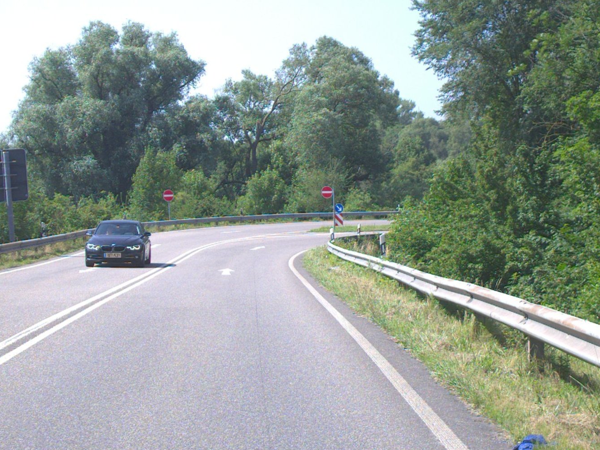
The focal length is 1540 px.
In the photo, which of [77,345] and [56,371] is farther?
[77,345]

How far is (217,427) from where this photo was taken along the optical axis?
441 inches

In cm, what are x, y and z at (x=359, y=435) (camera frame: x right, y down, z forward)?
(42, 147, 1086)

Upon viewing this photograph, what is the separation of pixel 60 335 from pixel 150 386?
18.8ft

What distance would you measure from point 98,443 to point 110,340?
26.9 ft

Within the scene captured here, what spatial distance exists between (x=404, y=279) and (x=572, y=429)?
22261mm

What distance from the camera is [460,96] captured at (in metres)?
69.4

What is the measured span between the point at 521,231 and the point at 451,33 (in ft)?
101

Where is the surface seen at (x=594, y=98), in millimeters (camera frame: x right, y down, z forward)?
(10744, -4590, 56743)

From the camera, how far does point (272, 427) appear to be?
11.2 metres

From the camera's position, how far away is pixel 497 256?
1712 inches

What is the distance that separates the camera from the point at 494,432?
36.5ft

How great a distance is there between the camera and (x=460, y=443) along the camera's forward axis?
10.6 meters

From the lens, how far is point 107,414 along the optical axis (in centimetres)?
1179

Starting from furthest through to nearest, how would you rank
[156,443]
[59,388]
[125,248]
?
1. [125,248]
2. [59,388]
3. [156,443]

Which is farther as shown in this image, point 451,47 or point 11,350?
point 451,47

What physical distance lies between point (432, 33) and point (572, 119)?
1090 cm

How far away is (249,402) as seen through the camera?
1259 centimetres

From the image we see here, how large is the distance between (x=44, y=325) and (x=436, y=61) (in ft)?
166

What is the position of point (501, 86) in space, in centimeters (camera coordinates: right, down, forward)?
(884, -604, 6805)

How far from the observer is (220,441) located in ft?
34.3

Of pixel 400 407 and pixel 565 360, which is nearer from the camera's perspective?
pixel 400 407

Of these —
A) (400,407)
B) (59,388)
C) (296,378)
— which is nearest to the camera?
(400,407)
